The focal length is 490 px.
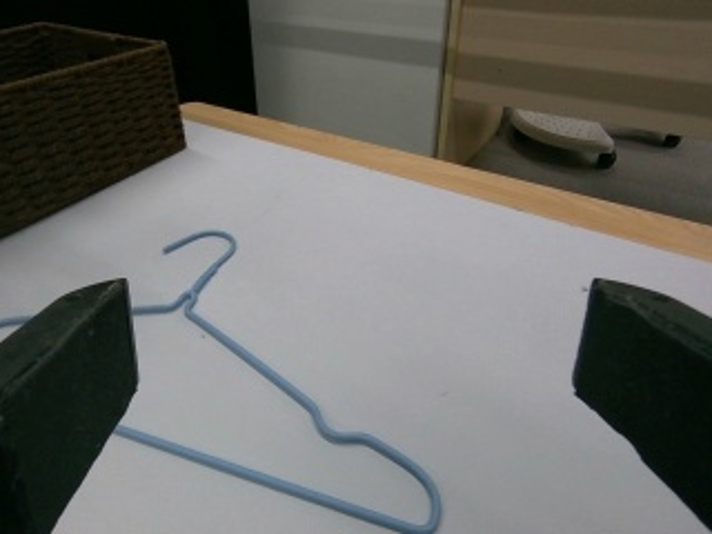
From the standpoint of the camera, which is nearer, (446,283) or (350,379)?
(350,379)

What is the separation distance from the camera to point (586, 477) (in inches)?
9.83

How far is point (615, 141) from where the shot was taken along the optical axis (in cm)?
189.5

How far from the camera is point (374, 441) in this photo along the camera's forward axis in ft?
0.858

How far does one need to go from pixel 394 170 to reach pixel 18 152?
0.369 meters

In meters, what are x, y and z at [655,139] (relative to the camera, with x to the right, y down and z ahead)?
(1.106, -0.477, 1.899)

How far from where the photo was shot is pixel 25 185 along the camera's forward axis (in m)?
0.414

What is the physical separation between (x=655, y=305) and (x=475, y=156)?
5.969ft

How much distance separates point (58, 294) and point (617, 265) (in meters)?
0.429

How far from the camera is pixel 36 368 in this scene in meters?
0.059

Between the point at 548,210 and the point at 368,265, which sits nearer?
the point at 368,265

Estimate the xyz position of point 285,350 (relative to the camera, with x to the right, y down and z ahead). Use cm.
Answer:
(-4.6, 5.4, 31.3)

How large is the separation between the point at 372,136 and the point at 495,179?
118.6 cm

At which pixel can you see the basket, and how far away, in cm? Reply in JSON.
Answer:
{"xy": [27, 143], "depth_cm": 40.4}

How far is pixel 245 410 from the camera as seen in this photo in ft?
0.905

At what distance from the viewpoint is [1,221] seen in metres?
0.404

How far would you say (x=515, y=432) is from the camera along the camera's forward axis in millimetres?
269

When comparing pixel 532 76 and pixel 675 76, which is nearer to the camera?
pixel 675 76

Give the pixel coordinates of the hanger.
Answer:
(285,386)
